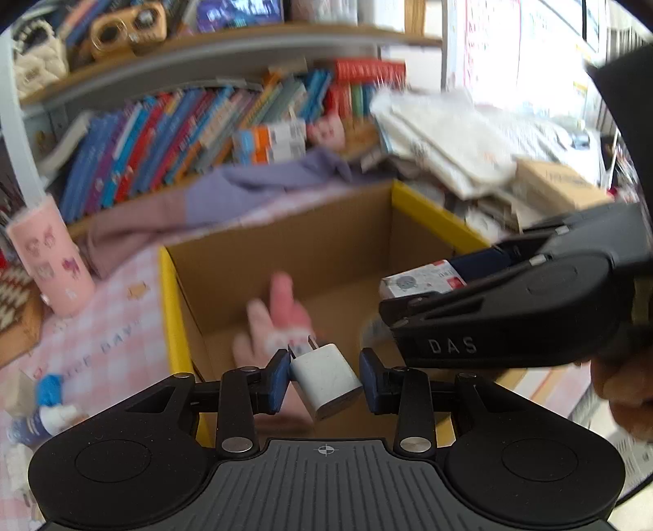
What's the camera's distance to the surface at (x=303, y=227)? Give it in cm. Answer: 28.2 centimetres
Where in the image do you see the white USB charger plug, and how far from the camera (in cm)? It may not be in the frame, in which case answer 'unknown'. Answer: (x=327, y=380), 12.8 centimetres
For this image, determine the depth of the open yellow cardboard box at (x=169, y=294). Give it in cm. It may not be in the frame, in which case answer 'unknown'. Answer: 18.6 centimetres
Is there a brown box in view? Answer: yes
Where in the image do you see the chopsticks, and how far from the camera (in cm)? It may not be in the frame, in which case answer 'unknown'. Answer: unknown
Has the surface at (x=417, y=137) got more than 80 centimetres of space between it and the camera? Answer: no
